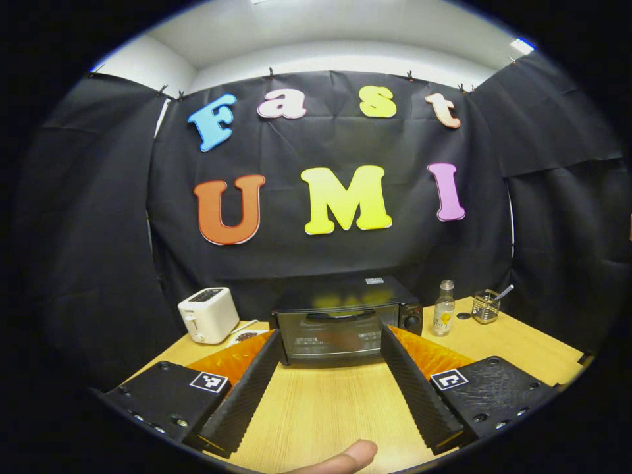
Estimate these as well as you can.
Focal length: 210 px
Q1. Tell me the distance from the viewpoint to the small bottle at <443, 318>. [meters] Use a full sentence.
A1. In camera coordinates, the small bottle at <443, 318> has a depth of 0.455 m.

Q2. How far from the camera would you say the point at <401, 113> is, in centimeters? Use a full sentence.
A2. The point at <401, 113> appears at a camera distance of 79.5 cm.

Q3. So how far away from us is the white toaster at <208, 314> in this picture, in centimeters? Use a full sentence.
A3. The white toaster at <208, 314> has a depth from the camera of 53.3 cm.

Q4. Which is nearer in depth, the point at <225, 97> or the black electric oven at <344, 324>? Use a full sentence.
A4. Weighing the point at <225, 97> against the black electric oven at <344, 324> for camera distance, the nearer is the black electric oven at <344, 324>.

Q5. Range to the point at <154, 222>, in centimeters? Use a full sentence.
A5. From the lens, the point at <154, 222> is about 73.8 cm away.

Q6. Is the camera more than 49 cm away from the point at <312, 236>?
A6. yes

